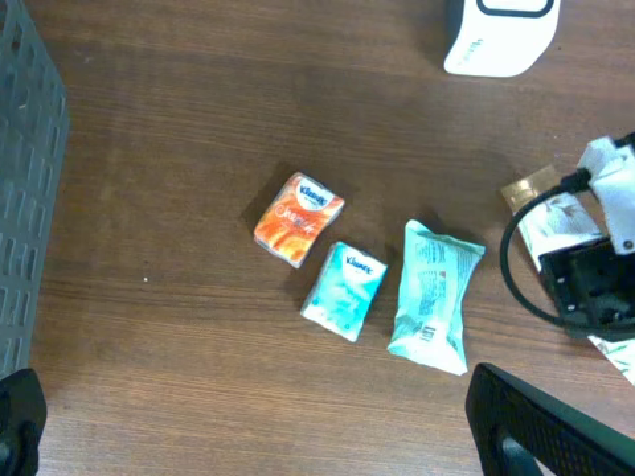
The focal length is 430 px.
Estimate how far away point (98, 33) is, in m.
0.454
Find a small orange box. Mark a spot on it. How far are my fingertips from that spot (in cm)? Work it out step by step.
Where the fingertips would meet: at (255, 391), depth ≈ 9.5 cm
Small orange box: at (303, 210), depth ≈ 39.5 cm
Forward = object depth - fingertip depth = 39.5 - 9.5 = 30.0 cm
Right of the fingertips ≈ 4.1 cm
Down from the fingertips ≈ -6.0 cm
Total distance = √(forward² + right² + down²) = √(30.0² + 4.1² + (-6.0)²) = 30.9 cm
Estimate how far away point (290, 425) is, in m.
0.384
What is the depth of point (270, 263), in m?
0.411
